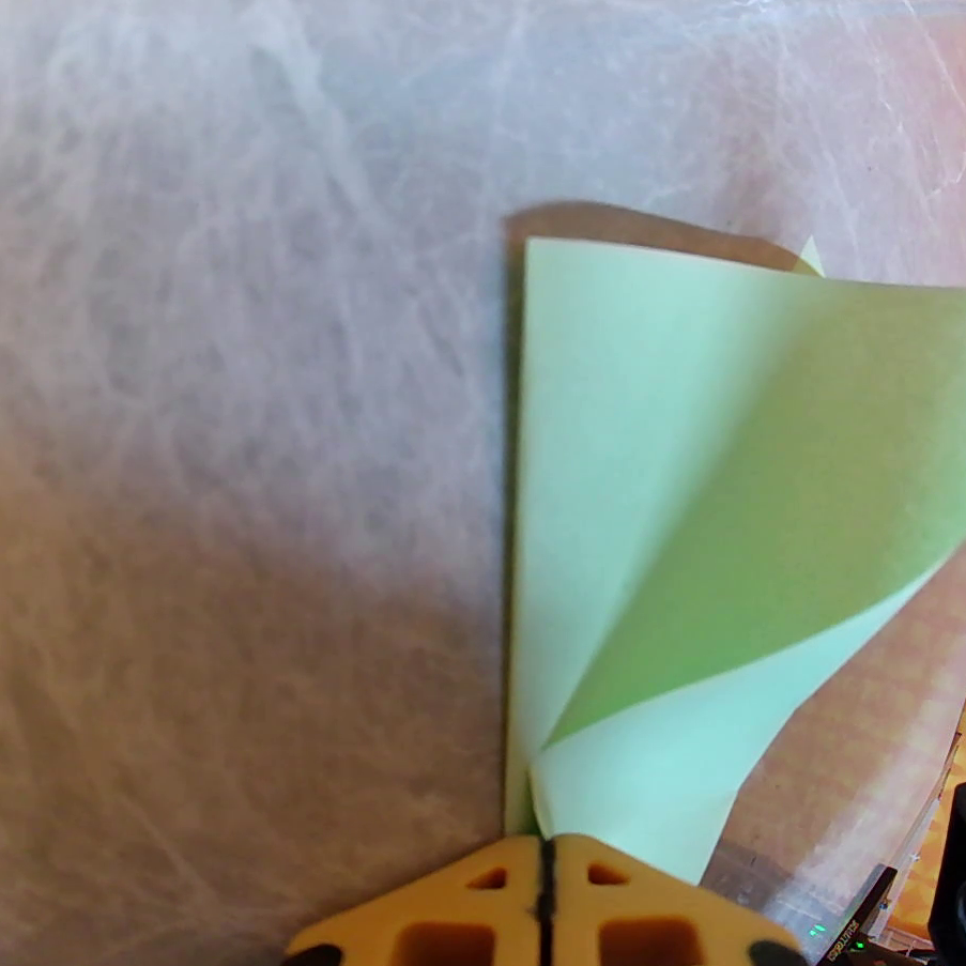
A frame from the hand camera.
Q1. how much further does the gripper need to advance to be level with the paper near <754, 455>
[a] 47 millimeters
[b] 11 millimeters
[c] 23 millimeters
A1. c

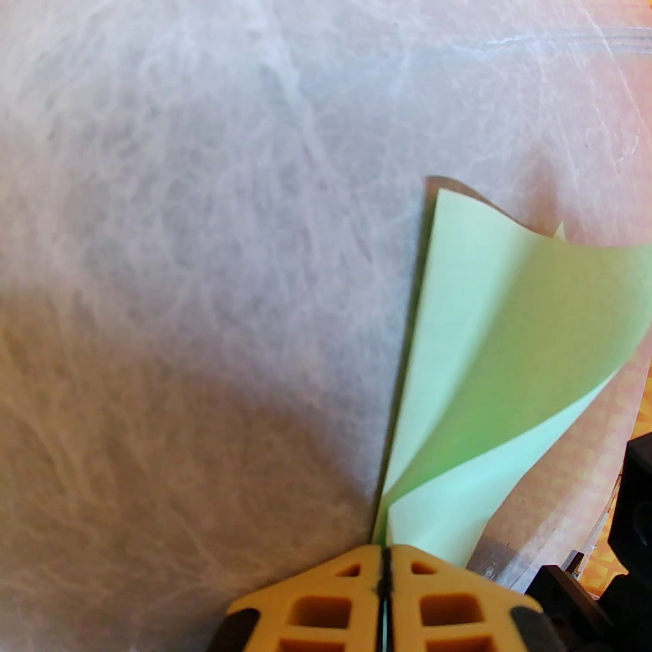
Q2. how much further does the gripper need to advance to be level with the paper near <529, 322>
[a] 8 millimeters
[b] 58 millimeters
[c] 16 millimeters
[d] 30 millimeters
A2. d

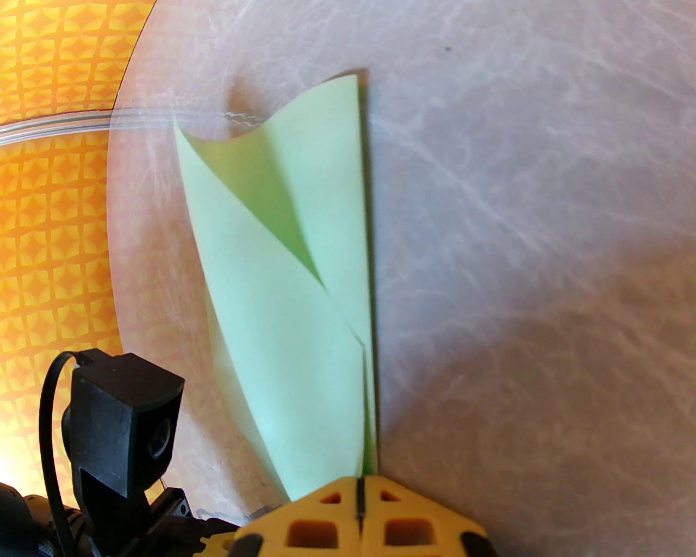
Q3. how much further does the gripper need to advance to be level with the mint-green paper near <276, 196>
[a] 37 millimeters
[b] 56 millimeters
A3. a

